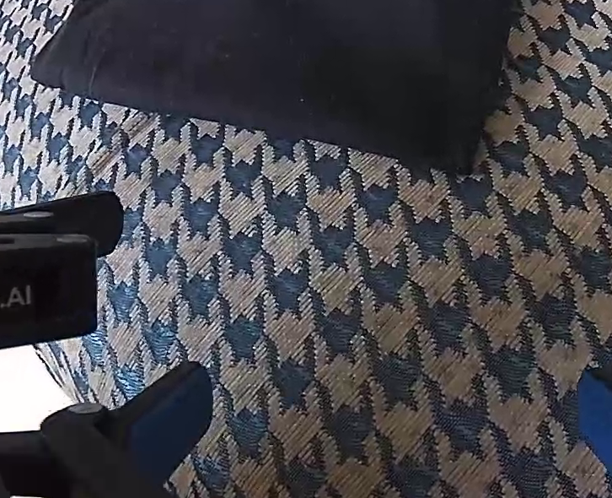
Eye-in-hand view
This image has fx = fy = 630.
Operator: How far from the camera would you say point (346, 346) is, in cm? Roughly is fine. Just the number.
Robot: 18
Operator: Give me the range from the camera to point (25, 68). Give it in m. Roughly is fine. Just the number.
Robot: 0.29
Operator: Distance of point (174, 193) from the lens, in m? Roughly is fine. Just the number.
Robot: 0.22
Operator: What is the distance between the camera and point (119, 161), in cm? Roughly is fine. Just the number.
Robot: 24
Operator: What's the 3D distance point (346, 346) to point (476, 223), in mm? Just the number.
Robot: 55
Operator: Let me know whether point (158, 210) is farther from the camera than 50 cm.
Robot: no
